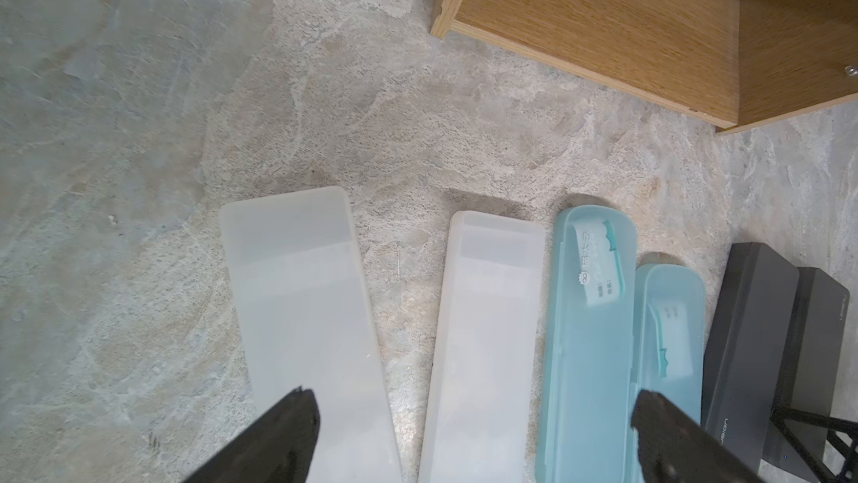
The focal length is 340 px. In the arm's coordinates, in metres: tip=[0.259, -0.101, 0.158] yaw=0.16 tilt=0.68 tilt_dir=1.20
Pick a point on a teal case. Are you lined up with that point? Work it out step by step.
Teal case: at (587, 402)
Where the gripper would land if lowered straight down: (394, 309)
Error right in the picture ≈ 0.147 m
Error up in the picture ≈ -0.073 m
Picture right, in the arm's axes = (cos(yaw), sin(yaw)) = (cos(0.16), sin(0.16)) = (0.987, 0.159)
Picture up, in the arm's axes = (-sin(yaw), cos(yaw)) = (-0.159, 0.987)
Move = error right · picture right + error up · picture up = 0.147 · (0.987, 0.159) + (-0.073) · (-0.159, 0.987) = (0.157, -0.049) m
New position = tip + move = (0.259, -0.101) + (0.157, -0.049) = (0.416, -0.150) m
Length of the move = √(0.157² + (-0.049)²) = 0.164 m
Lined up (within 0.02 m)? 0.164 ≥ 0.02, so no
